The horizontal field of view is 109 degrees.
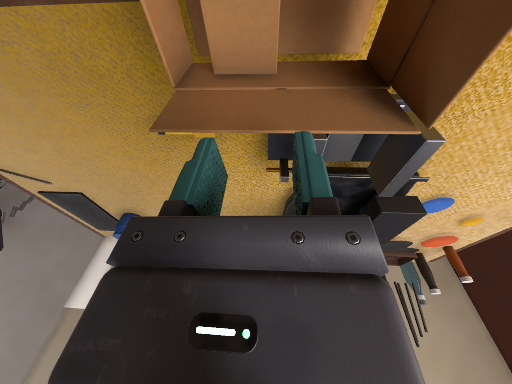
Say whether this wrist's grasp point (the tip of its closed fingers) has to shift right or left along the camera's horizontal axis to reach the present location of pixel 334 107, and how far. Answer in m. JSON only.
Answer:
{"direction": "right", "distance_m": 0.075}

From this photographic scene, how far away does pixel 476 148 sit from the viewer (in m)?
0.390

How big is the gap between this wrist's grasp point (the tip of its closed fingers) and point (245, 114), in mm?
66

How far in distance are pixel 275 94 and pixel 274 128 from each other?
62 mm

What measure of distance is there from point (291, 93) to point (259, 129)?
72 millimetres

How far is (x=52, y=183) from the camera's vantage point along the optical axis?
591 millimetres

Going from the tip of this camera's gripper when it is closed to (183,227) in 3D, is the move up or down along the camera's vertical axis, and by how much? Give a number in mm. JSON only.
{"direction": "down", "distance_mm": 39}

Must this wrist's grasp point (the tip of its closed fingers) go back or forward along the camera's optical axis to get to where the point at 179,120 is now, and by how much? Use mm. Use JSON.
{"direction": "forward", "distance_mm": 41}

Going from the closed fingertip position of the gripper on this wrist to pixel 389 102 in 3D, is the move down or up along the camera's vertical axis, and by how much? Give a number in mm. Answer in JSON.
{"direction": "up", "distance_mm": 62}

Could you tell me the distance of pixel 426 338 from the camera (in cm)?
165.6

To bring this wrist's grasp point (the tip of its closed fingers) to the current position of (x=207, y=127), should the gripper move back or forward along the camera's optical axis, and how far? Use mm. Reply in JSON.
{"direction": "forward", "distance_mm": 32}

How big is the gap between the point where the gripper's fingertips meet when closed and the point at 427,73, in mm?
156

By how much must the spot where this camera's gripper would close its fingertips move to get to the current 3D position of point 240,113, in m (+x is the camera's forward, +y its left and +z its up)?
(0.045, 0.015, 0.050)

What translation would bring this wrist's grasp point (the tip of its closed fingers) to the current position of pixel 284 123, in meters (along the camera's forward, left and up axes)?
(0.032, -0.025, 0.036)

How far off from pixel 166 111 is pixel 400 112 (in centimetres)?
22.1

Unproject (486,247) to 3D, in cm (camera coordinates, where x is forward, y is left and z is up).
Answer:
(170.3, -215.6, -51.9)

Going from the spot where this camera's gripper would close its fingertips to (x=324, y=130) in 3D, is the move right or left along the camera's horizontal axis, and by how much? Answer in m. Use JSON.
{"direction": "right", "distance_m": 0.057}

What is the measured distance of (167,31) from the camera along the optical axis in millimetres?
188

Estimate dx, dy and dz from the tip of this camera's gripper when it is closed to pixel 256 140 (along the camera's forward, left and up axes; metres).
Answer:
(0.279, -0.001, 0.091)

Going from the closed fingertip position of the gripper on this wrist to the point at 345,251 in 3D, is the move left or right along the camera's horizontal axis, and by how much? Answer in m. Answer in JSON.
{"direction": "right", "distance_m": 0.028}
